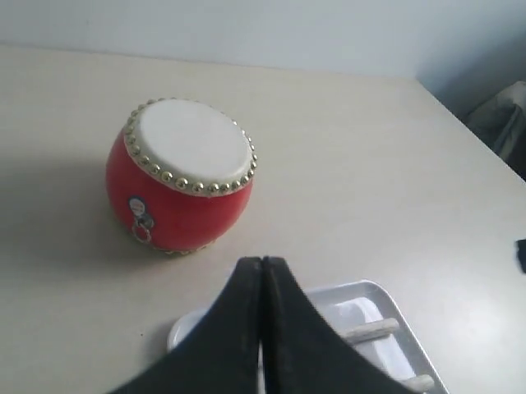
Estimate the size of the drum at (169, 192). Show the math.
Actual size ≈ 14.7 cm
Endpoints: (145, 243), (212, 108)
Apparent size = sqrt((212 - 145)^2 + (243 - 108)^2) = 151 px
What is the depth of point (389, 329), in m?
0.43
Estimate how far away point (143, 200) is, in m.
0.34
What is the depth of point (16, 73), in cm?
48.9
